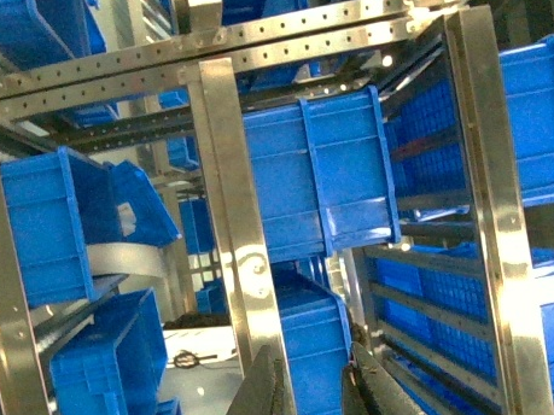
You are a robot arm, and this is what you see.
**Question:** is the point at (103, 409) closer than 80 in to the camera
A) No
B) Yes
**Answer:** B)

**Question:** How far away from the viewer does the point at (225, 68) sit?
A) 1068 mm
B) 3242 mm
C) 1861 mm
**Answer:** A)

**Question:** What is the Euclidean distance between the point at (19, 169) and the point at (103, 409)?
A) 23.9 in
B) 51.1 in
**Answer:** A)

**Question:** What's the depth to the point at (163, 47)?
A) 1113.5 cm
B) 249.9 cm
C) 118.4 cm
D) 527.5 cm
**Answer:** C)

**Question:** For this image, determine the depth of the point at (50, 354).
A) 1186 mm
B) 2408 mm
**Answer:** A)

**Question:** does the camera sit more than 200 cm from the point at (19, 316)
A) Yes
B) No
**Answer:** B)

